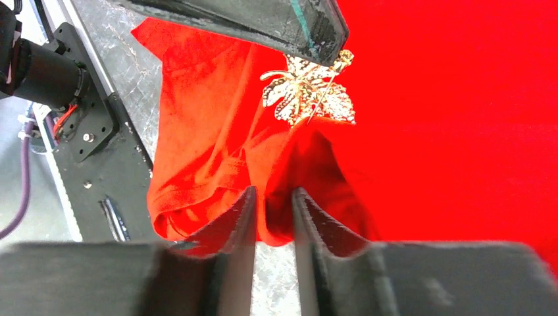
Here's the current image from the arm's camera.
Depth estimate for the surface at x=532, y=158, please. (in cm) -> The surface at x=532, y=158 sits about 16.5 centimetres away.
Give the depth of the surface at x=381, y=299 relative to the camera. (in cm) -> 3.6 centimetres or so.
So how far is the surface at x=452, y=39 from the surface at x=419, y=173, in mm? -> Roughly 109 millimetres.
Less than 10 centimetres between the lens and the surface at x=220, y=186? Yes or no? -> No
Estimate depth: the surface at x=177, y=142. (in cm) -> Depth: 27.9 centimetres.
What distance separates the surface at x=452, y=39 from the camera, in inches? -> About 8.0 inches.
